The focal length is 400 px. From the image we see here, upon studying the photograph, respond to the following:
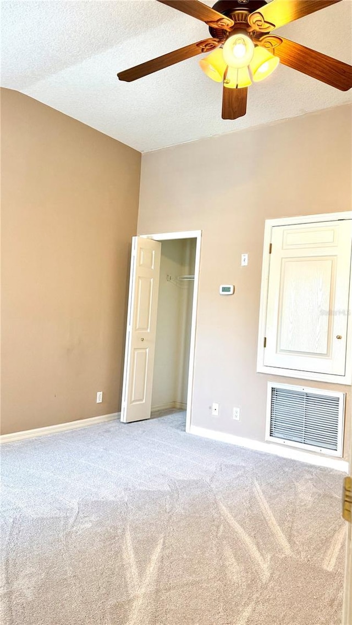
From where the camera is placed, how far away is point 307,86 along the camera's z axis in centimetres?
324

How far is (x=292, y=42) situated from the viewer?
2033 millimetres

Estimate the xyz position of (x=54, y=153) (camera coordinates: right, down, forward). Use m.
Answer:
(-1.18, -1.54, 3.90)

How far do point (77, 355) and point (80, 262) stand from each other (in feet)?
3.15

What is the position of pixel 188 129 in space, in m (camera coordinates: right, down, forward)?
(0.13, -1.89, 4.18)

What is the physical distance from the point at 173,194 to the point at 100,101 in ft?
4.16

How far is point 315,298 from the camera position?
3.53m

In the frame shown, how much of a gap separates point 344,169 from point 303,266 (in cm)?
88

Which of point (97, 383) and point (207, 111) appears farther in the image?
point (97, 383)

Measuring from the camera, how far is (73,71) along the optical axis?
3.22 metres

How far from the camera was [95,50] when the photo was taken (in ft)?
9.63

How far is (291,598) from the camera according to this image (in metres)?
1.72

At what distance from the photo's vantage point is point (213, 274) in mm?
4230

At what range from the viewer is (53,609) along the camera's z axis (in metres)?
1.57

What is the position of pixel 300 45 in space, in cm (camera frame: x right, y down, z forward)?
(63, -135, 204)

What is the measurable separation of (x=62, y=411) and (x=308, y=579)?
110 inches

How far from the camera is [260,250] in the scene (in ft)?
12.8

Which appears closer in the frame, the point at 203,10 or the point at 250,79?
the point at 203,10

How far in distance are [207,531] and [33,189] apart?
316 cm

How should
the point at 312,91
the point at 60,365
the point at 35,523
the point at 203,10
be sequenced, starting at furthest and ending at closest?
1. the point at 60,365
2. the point at 312,91
3. the point at 35,523
4. the point at 203,10

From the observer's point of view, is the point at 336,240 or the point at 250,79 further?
the point at 336,240

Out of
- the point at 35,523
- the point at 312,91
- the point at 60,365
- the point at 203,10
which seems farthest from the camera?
the point at 60,365

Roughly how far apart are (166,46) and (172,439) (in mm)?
3348
